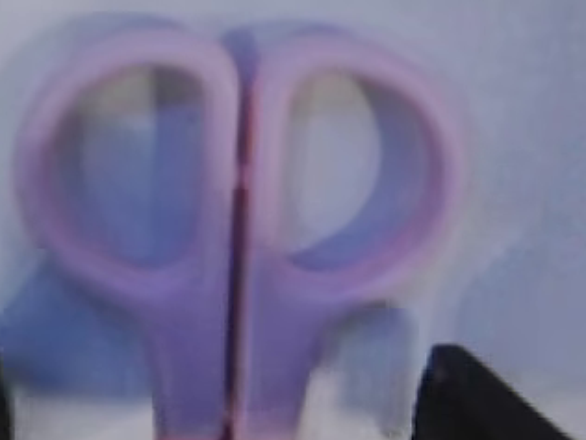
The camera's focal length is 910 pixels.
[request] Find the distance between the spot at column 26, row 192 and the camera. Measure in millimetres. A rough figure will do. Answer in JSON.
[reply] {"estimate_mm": 109}
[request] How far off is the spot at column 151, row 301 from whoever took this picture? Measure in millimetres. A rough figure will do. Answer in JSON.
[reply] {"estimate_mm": 113}
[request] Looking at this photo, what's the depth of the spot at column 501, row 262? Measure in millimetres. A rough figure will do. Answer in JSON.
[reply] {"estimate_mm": 122}
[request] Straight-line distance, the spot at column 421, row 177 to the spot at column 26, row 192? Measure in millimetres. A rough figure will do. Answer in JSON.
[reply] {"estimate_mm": 49}
